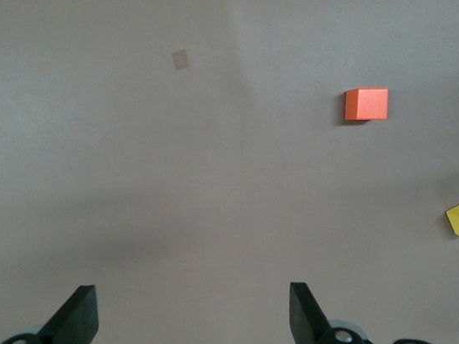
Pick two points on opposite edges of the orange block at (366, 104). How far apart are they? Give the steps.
True size ≈ 4.9 cm
Edge pixels: (366, 88), (366, 119)
Size in pixels = 119 - 88 = 31 px
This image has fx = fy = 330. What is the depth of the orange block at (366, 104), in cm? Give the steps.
Distance = focal length * true size / size in pixels = 330 * 4.9 / 31 = 52.2 cm
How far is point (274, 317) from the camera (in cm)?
61.2
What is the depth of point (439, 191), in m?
0.58
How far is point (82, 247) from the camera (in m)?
0.58
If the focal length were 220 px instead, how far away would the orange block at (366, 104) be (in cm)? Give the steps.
Distance = focal length * true size / size in pixels = 220 * 4.9 / 31 = 34.8 cm
